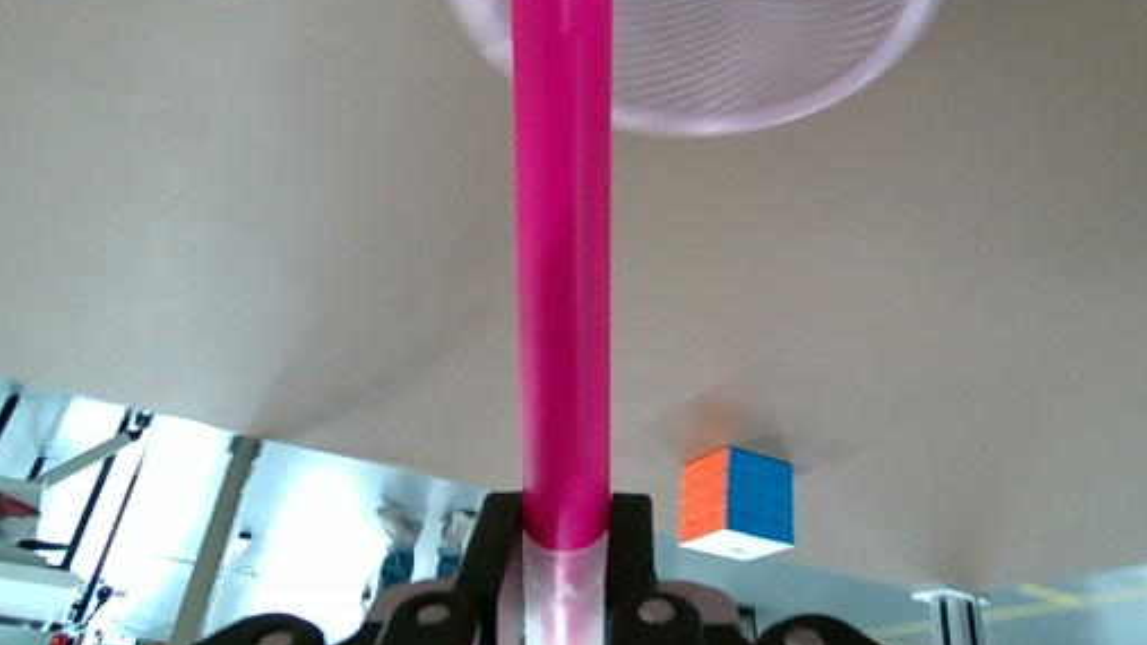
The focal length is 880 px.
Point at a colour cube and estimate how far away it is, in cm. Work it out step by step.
Position in the image: (740, 494)
Edge pixels: (679, 503), (792, 503)
Span in pixels = 792 - 679 = 113 px
Physical span: about 8.1 cm
Distance = focal length * physical span / span in pixels = 880 * 8.1 / 113 = 63.1 cm
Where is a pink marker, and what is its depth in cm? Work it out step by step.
Position in the image: (564, 247)
Edge pixels: (519, 337), (609, 337)
Span in pixels = 609 - 519 = 90 px
Physical span: about 1.4 cm
Distance = focal length * physical span / span in pixels = 880 * 1.4 / 90 = 13.7 cm
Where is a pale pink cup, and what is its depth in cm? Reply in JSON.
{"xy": [795, 3], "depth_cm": 20.2}
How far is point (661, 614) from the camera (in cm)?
11.6
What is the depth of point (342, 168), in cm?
38.0
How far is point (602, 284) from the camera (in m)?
0.136
